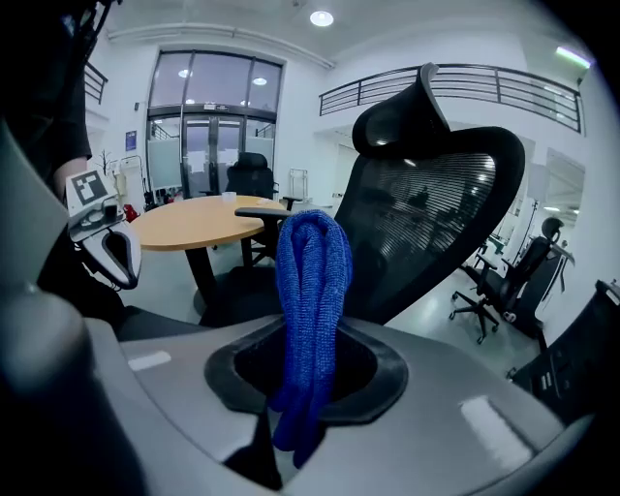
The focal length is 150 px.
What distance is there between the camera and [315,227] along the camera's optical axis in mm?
101

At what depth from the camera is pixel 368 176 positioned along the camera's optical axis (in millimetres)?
389

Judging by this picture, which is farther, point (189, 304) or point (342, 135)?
point (342, 135)

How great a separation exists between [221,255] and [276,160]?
341.1cm

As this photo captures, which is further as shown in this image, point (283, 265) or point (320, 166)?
point (320, 166)

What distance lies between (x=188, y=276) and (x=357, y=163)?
5.905 feet

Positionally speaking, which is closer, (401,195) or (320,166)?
(401,195)

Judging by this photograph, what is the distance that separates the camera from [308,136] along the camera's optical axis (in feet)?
13.473

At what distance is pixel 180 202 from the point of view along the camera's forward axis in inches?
37.23

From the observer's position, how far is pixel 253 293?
547 mm

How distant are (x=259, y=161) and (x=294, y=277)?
164.4 cm

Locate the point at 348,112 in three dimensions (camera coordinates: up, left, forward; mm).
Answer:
(3414, -1013, 3055)

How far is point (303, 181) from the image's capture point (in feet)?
15.368

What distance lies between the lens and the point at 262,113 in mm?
3273

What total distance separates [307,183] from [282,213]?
15.208ft

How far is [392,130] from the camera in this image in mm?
270

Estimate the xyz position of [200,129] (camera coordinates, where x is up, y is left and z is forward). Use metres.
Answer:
(2.900, 2.831, 2.658)

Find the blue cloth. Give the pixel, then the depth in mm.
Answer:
(312, 281), 88 mm
